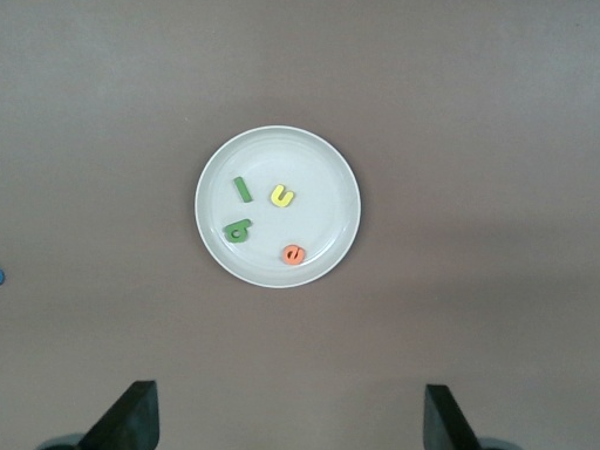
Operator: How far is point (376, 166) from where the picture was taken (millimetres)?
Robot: 562 millimetres
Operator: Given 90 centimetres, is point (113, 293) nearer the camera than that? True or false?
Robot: True
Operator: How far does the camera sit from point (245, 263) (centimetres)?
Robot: 58.1 centimetres
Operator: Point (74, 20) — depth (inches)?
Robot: 21.1 inches
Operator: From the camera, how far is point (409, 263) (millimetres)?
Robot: 586 millimetres
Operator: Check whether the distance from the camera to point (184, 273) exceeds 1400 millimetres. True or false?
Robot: False
